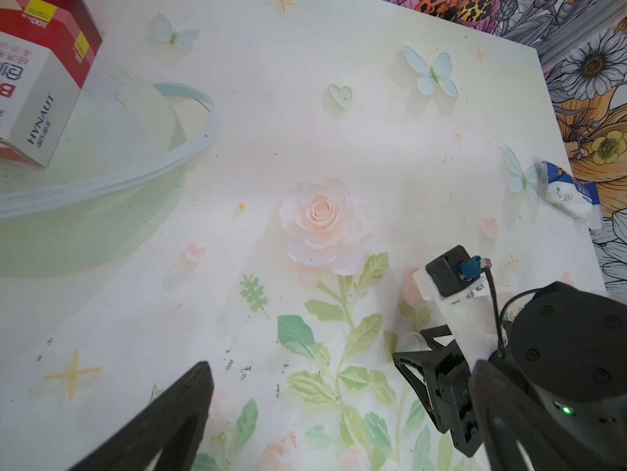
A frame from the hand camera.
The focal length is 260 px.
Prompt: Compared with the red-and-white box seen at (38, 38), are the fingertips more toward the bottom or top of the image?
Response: The fingertips are nearer the bottom of the image than the red-and-white box seen at (38, 38).

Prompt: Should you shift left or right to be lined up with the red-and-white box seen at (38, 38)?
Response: For the red-and-white box, it's left.

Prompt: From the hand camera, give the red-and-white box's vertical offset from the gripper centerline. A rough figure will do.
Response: Moving 118 mm up aligns it.

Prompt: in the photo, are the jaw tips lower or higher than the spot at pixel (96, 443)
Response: In the photo, the jaw tips appear higher than the spot at pixel (96, 443).

